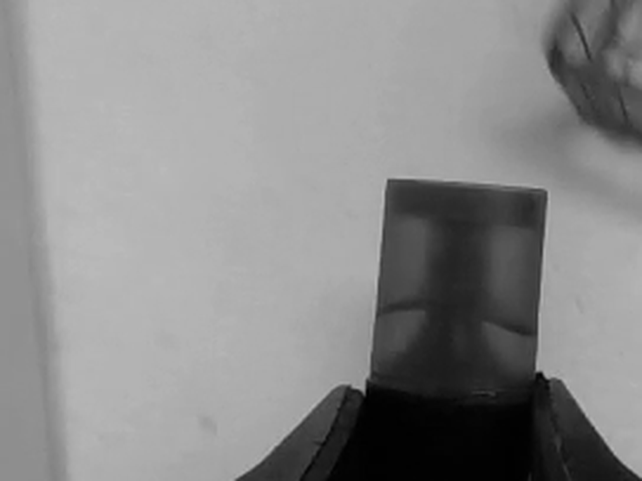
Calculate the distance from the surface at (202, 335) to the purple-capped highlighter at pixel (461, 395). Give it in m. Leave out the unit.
0.141

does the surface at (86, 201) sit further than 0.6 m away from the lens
No.

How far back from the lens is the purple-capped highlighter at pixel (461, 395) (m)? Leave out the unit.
0.135

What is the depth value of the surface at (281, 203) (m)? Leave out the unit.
0.263

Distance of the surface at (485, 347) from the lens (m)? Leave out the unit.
0.136

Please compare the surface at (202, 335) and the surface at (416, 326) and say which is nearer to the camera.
surface at (416, 326)

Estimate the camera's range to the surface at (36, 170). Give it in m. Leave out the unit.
0.290

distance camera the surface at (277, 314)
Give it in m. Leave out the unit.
0.259

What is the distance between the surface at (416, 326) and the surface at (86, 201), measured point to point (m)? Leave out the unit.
0.168

